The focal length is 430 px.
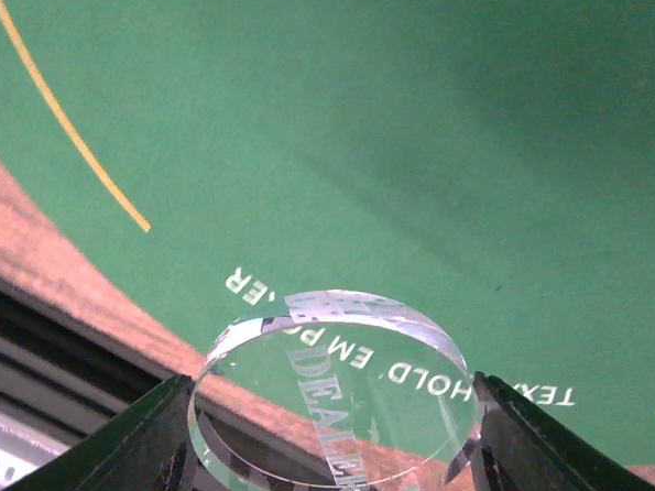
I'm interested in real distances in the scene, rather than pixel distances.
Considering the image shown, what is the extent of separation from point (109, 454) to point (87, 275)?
15.5cm

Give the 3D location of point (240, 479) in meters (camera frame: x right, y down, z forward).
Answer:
(-0.019, 0.050, 0.091)

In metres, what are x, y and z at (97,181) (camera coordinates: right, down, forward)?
(-0.091, -0.025, 0.169)

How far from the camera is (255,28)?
0.137 m

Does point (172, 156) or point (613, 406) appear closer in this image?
point (172, 156)

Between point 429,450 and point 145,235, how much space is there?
0.458 ft

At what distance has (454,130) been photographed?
0.145 m

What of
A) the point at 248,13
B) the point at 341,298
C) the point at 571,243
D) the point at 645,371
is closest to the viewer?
the point at 341,298

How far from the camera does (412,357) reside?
0.274ft

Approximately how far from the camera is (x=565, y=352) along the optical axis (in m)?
0.180

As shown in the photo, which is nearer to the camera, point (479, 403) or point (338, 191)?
point (479, 403)

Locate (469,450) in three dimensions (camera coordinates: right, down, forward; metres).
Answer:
(0.030, 0.043, 0.089)

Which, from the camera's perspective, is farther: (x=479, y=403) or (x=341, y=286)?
(x=341, y=286)

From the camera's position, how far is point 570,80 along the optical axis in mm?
134

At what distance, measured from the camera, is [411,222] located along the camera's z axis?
0.530 ft

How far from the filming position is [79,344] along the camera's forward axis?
0.216 meters

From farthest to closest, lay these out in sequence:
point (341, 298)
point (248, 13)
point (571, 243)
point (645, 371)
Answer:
point (645, 371) > point (571, 243) > point (248, 13) > point (341, 298)

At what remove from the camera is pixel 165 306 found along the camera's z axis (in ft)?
0.636

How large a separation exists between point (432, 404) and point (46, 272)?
0.187 m

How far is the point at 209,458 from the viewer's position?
0.091 metres

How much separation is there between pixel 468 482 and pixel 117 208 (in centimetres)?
22.2

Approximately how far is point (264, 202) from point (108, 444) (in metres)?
0.112
